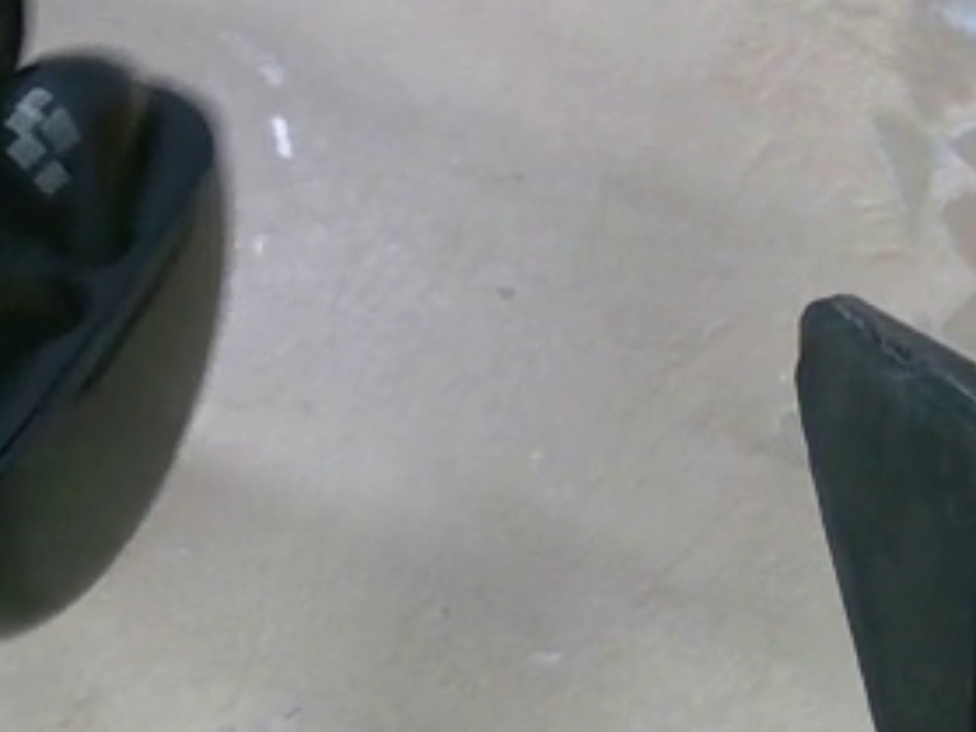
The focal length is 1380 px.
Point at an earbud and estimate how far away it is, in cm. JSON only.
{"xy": [75, 110], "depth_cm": 10.9}
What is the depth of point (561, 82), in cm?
26.7
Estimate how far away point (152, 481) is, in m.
0.118
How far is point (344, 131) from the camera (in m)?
0.266
